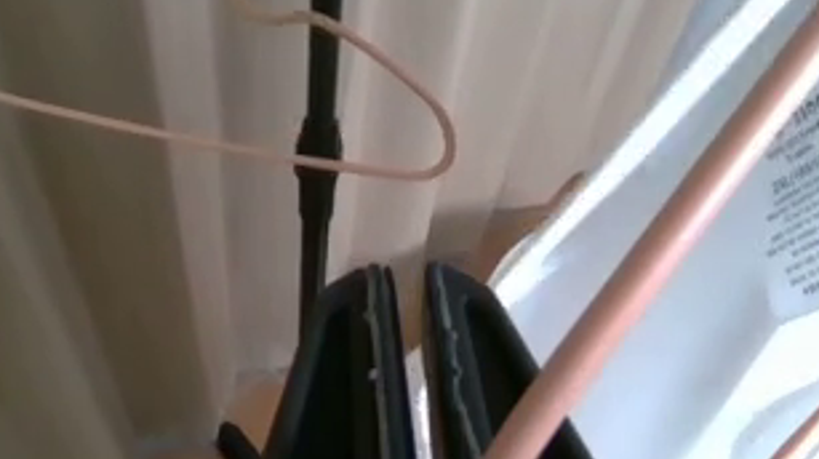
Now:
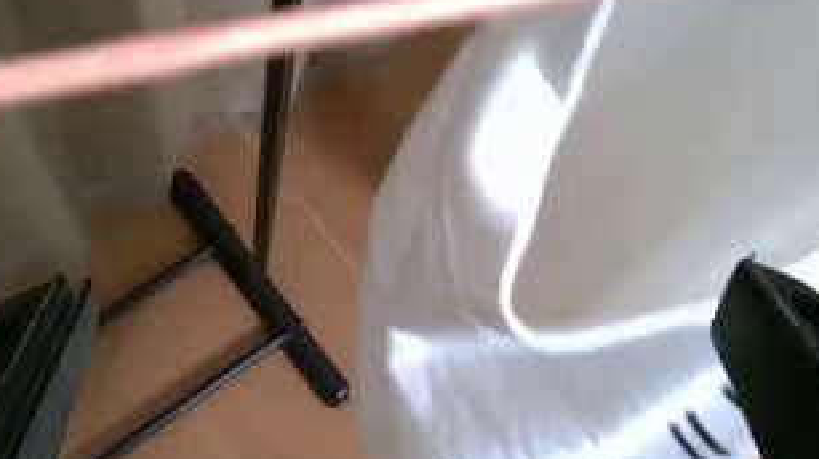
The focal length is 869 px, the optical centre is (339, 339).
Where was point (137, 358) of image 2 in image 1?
out of view
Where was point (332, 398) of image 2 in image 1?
out of view
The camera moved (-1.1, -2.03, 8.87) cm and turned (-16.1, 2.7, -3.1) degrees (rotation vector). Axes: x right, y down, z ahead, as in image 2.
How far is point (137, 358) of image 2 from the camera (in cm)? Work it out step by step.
Match in image 1: out of view, so can't triangulate
Estimated depth: about 121.6 cm
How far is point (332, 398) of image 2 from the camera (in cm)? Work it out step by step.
Match in image 1: out of view, so can't triangulate
Estimated depth: about 120.8 cm
